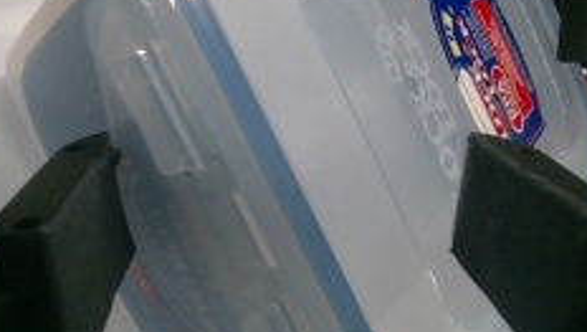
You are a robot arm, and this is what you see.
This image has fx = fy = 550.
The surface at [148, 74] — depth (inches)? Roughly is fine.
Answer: 3 inches
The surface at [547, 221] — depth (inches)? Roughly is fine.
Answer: 3 inches
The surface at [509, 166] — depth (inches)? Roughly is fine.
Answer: 4 inches
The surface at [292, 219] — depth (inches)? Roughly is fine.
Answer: 3 inches
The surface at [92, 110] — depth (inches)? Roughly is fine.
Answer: 4 inches
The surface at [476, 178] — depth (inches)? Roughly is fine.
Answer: 4 inches
